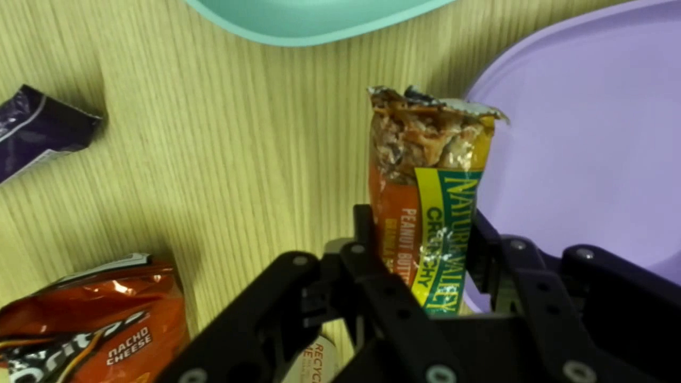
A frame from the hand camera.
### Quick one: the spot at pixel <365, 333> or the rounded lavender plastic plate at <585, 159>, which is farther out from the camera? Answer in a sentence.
Of the rounded lavender plastic plate at <585, 159> and the spot at pixel <365, 333>, the one sitting further away is the rounded lavender plastic plate at <585, 159>.

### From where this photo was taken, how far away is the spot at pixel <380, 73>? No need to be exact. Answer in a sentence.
Seen from the camera, the spot at pixel <380, 73> lies at a depth of 21 cm.

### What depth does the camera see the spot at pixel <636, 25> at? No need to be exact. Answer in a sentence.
The spot at pixel <636, 25> lies at roughly 19 cm from the camera.

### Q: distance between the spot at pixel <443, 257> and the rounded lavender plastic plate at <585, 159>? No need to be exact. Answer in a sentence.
The distance separating the spot at pixel <443, 257> and the rounded lavender plastic plate at <585, 159> is roughly 13 cm.

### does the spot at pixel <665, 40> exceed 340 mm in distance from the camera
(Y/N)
N.

